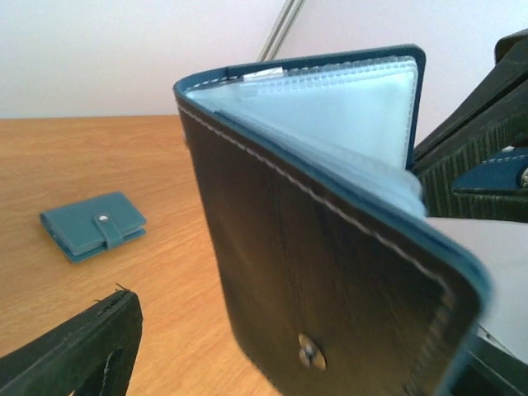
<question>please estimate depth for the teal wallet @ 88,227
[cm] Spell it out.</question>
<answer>thirty-nine centimetres</answer>
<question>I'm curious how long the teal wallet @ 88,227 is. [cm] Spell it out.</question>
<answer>ten centimetres</answer>
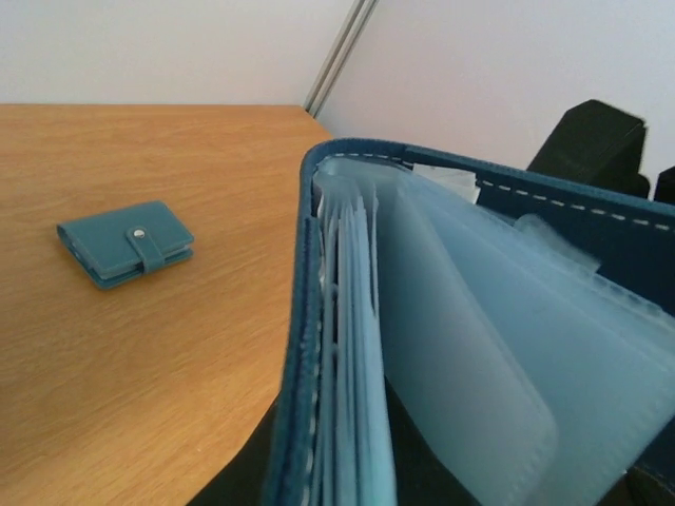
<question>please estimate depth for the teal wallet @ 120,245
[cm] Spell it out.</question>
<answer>thirty-eight centimetres</answer>
